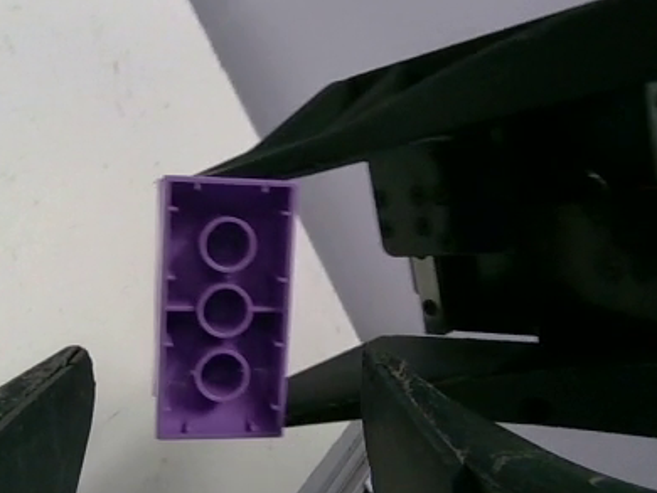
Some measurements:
> What is the distance between pixel (460, 128) and pixel (275, 379), measured point to point?
a. 16 cm
b. 8 cm
b.
> I need to know: is pixel (258, 179) over 30 cm from the camera?
a. No
b. Yes
a.
> what is distance between pixel (0, 54) and pixel (248, 164)
a. 63 cm
b. 39 cm
b.
> Can you tell if pixel (154, 185) is more than 40 cm away from the camera?
a. No
b. Yes
b.
> how far away is pixel (154, 185) from pixel (421, 350)
a. 25 cm
b. 65 cm
c. 16 cm
d. 41 cm
d.
> Please tell me whether pixel (460, 128) or pixel (0, 54) is farther from the camera.
a. pixel (460, 128)
b. pixel (0, 54)
b.
> If I'm looking through this camera, how far away is pixel (421, 350)?
a. 4 cm
b. 6 cm
c. 20 cm
d. 12 cm
c.
